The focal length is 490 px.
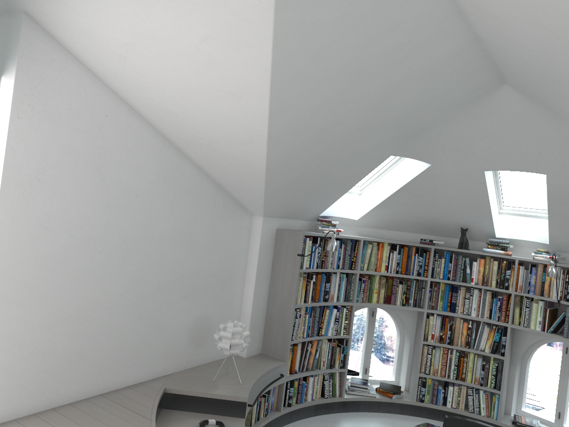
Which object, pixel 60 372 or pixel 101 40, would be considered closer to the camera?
pixel 101 40

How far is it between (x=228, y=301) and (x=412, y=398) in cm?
273

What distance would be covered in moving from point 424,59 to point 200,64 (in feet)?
4.82

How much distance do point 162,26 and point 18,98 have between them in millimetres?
1098

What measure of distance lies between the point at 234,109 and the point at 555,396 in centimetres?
2777

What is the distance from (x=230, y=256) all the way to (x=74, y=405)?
1932 mm

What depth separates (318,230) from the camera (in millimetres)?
5655

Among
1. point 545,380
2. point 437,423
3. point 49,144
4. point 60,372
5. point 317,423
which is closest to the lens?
point 49,144

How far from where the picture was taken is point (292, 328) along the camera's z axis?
5160 mm

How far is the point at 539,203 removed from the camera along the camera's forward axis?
17334 millimetres

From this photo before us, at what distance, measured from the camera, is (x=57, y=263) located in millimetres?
3392

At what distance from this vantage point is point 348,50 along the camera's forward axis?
2827 mm

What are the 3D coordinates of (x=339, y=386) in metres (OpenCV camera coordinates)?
(0.65, 2.19, 5.75)

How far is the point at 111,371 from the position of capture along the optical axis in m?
3.86

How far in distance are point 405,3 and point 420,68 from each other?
0.81 metres

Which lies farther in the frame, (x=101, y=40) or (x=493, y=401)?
(x=493, y=401)

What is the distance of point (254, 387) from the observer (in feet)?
14.7

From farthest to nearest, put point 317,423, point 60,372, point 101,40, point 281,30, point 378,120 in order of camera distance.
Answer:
1. point 317,423
2. point 378,120
3. point 60,372
4. point 101,40
5. point 281,30

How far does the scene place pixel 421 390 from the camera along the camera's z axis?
5915 mm

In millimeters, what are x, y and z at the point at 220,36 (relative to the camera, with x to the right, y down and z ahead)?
(-337, -859, 2610)

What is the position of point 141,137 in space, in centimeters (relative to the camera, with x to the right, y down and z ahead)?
(-113, -48, 389)

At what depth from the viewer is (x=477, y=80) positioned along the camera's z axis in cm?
388

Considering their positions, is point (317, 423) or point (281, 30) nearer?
point (281, 30)
